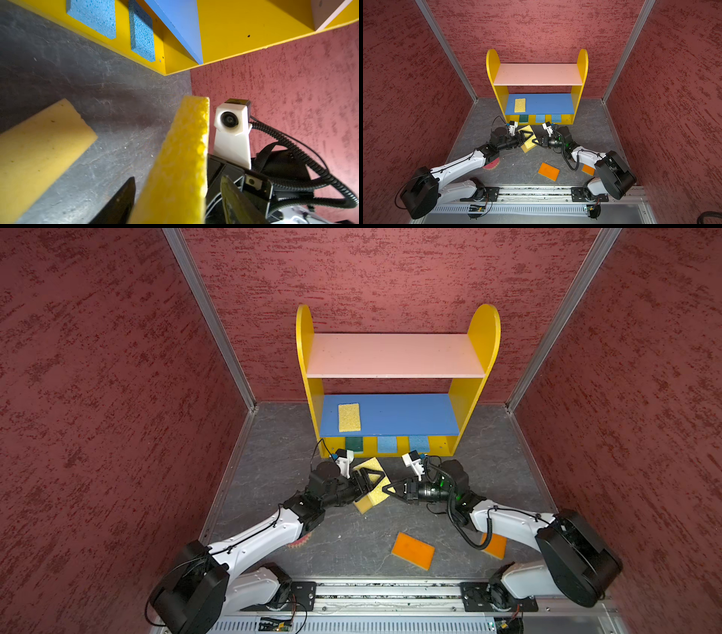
Prompt: What's the approach distance from the fingertips to the smooth pale yellow foam block at pixel (38, 145)?
Response: 5.4 centimetres

Prompt: How far should the hand move laterally to line up with the smooth pale yellow foam block at pixel (38, 145)?
Response: Left: 15.9 centimetres

